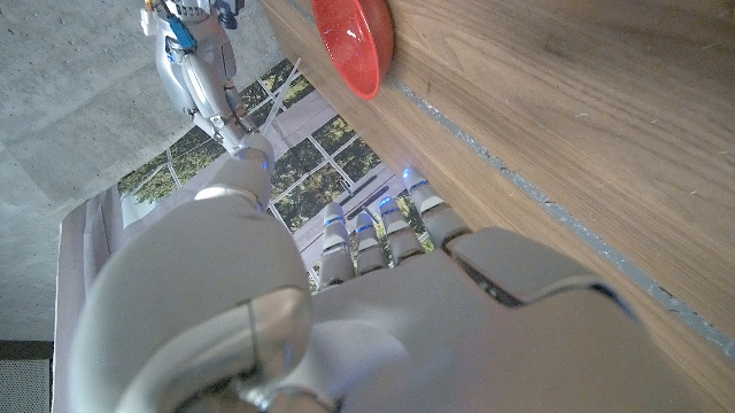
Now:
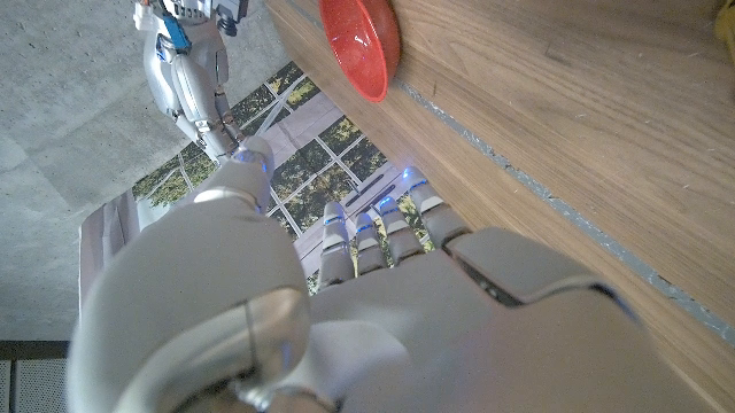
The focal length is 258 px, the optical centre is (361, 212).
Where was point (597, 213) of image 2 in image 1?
[596, 220]
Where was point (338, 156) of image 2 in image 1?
[330, 156]
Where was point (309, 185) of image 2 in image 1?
[300, 185]
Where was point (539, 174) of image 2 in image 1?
[535, 178]
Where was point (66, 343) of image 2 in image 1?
[46, 343]
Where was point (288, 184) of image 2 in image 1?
[279, 183]
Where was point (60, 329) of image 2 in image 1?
[39, 329]
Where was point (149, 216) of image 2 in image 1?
[134, 213]
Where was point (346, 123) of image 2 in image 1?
[340, 122]
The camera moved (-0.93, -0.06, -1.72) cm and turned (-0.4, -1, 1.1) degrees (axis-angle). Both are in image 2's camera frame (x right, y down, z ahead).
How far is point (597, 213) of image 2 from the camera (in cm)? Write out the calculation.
Match in image 1: (596, 220)
Lens distortion: small
Without the rotation = (596, 220) rotated by (0.4, 1, -1.1) degrees = (604, 214)
Shift in x = 604 - 597 = 7 px, too small to triangulate
Depth ≈ 25.8 cm
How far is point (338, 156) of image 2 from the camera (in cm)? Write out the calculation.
Match in image 1: (330, 156)
Lens distortion: small
Without the rotation = (330, 156) rotated by (0.4, 1, -1.1) degrees = (333, 155)
Shift in x = 333 - 338 = -5 px, too small to triangulate
Depth ≈ 73.5 cm
